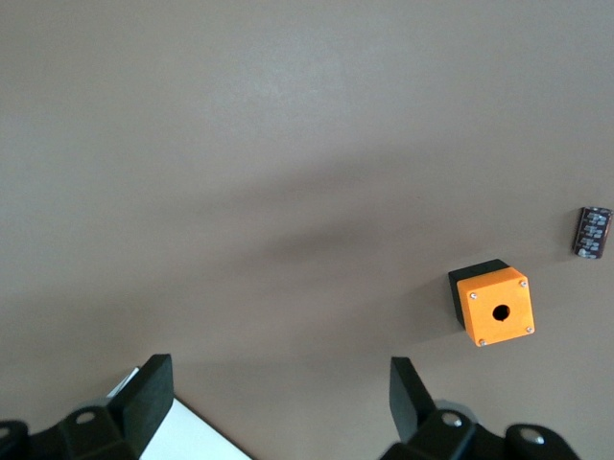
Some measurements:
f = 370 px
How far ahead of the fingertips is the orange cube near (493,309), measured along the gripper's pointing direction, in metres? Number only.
0.270
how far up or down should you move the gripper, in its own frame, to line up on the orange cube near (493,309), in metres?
down 0.065
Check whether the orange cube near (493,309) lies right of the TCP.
yes
